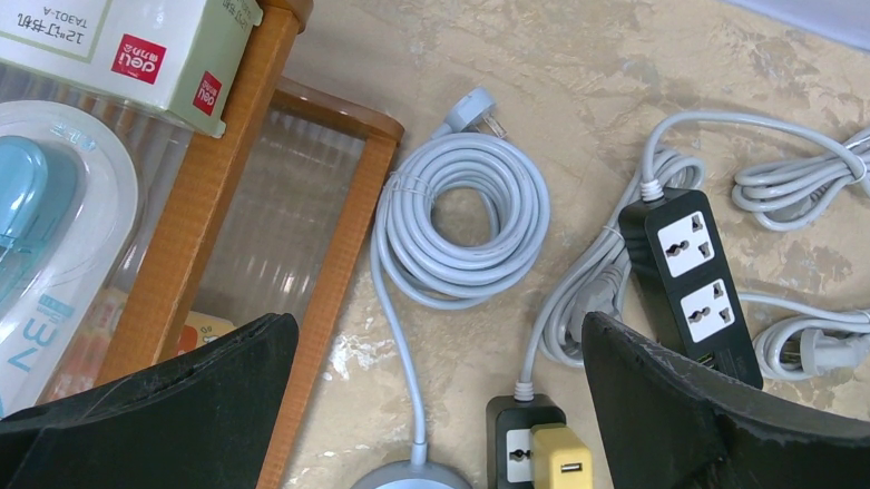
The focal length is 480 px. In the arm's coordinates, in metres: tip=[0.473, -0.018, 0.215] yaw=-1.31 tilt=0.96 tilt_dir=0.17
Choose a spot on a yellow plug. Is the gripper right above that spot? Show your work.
Yellow plug: at (560, 456)
Where the gripper would land: (415, 311)
Gap right in the picture ≈ 0.081 m
Gap up in the picture ≈ -0.081 m
Picture right, in the arm's axes = (cos(yaw), sin(yaw)) = (cos(-1.31), sin(-1.31)) = (0.258, -0.966)
Picture up, in the arm's axes = (-sin(yaw), cos(yaw)) = (0.966, 0.258)
Move = gap right × picture right + gap up × picture up = 0.081 × (0.258, -0.966) + (-0.081) × (0.966, 0.258) = (-0.057, -0.099) m
New position = tip + move = (0.473, -0.018) + (-0.057, -0.099) = (0.416, -0.117) m
Distance to move = √((-0.057)² + (-0.099)²) = 0.114 m
Lined up (within 0.02 m)? 0.114 ≥ 0.02, so no
